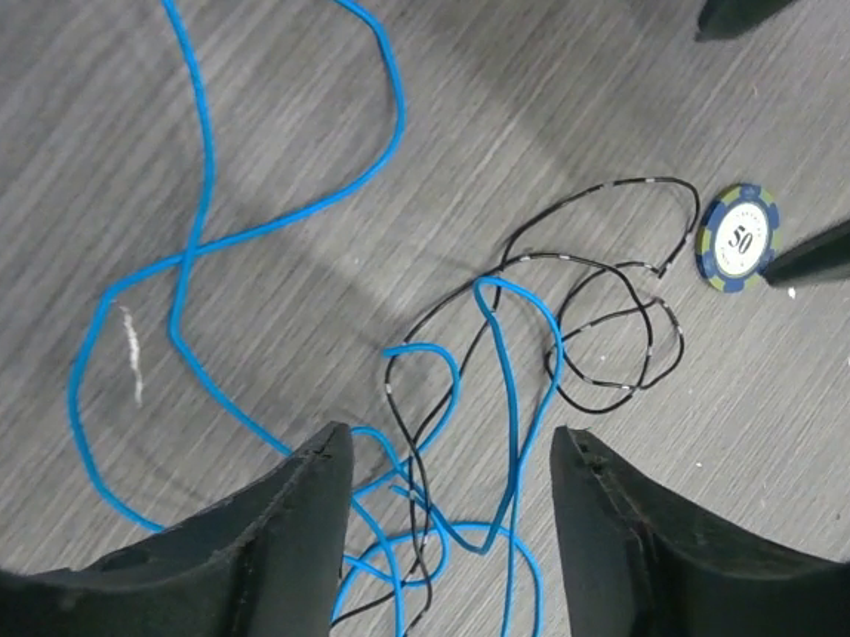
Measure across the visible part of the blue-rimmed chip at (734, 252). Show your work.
Real size ≈ 4.0 cm
Edges: (721, 291), (757, 185)
Apparent size = sqrt((757 - 721)^2 + (291 - 185)^2) = 112 px
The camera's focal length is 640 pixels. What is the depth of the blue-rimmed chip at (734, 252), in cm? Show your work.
Depth = focal length * real size / apparent size = 640 * 4.0 / 112 = 22.9 cm
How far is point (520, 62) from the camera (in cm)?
18.0
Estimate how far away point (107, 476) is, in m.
0.164
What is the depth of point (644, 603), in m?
0.074
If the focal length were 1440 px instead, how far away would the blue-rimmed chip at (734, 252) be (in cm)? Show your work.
Depth = focal length * real size / apparent size = 1440 * 4.0 / 112 = 51.4 cm
